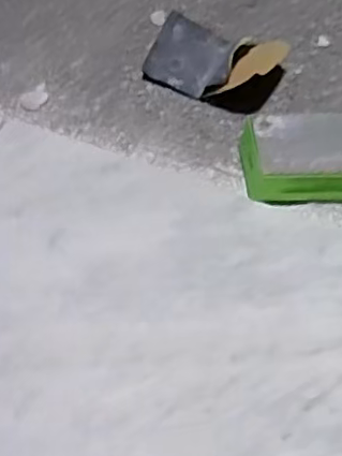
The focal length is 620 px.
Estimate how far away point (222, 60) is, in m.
0.497
